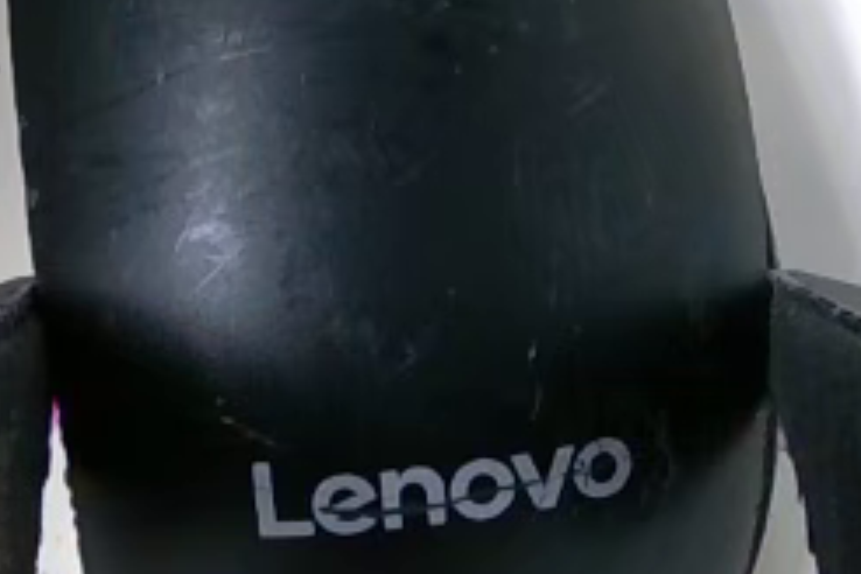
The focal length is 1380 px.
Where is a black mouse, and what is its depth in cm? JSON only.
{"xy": [397, 208], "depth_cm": 8.9}
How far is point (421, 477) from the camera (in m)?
0.09
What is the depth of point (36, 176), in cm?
9.9
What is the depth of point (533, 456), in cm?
8.6
